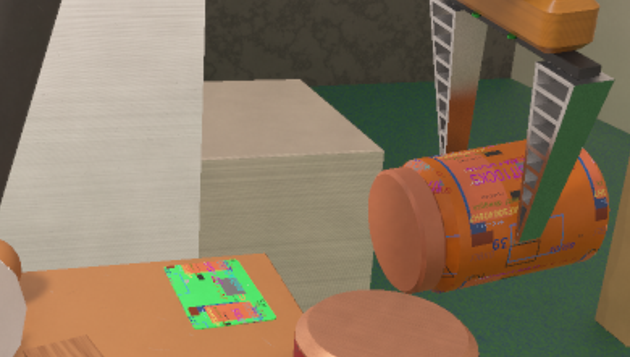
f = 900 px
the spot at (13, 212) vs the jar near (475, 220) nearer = The jar near (475, 220).
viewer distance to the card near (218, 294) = 58.8 cm.
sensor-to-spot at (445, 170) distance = 49.6 cm.
